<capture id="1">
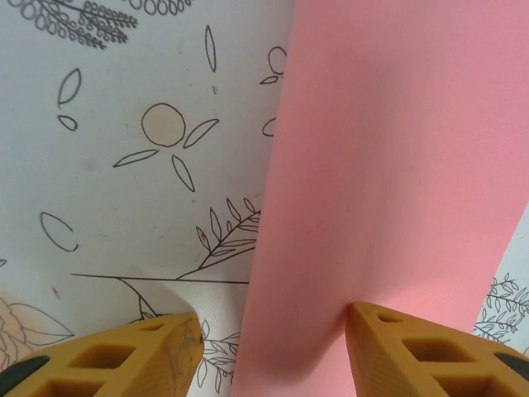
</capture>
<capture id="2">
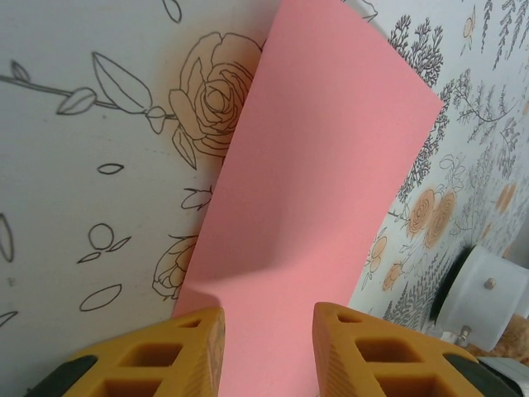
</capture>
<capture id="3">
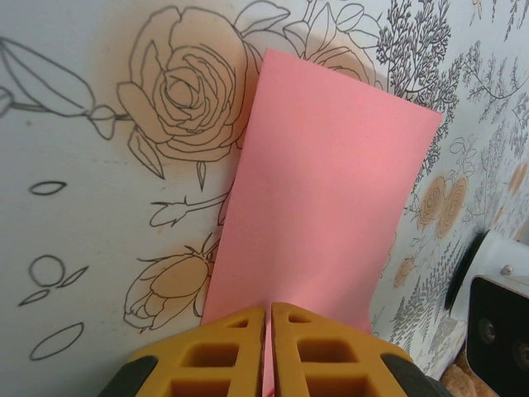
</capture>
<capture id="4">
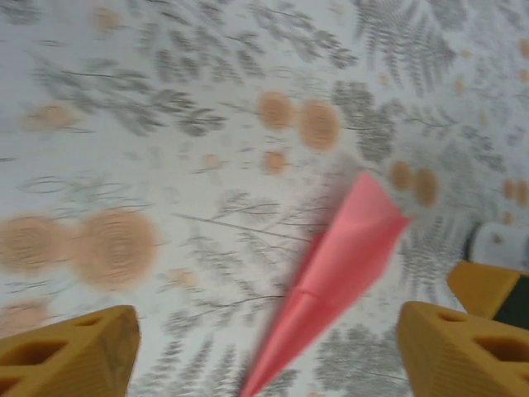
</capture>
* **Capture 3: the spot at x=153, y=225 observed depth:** 2.4 inches
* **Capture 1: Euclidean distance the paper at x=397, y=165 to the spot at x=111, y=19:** 2.8 inches
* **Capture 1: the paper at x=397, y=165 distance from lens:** 3.3 inches
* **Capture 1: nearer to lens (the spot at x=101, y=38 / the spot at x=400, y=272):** the spot at x=101, y=38
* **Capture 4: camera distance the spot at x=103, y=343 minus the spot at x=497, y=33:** -13.0 inches
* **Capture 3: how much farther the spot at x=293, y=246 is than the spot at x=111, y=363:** 0.9 inches
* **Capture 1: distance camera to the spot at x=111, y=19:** 2.4 inches
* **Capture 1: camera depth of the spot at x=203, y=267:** 3.3 inches
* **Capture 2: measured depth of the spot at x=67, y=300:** 2.4 inches
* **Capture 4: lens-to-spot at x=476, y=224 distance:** 14.9 inches
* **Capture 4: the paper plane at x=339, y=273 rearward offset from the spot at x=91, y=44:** 2.8 inches
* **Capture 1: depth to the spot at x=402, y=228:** 3.6 inches
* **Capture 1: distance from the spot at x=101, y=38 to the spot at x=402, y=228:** 3.4 inches
